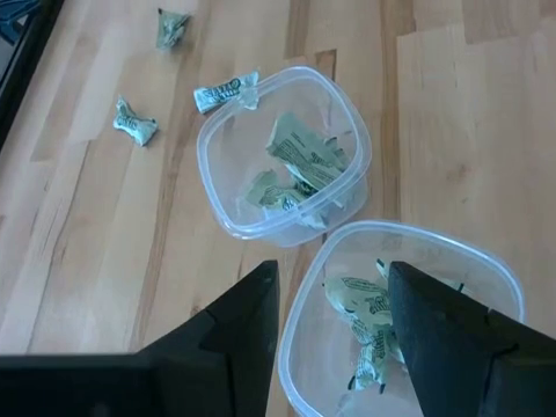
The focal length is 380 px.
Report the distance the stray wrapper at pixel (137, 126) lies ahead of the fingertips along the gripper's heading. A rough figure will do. The stray wrapper at pixel (137, 126): 22 cm.
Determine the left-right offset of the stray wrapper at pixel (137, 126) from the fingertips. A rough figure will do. Roughly 15 cm left for the stray wrapper at pixel (137, 126).
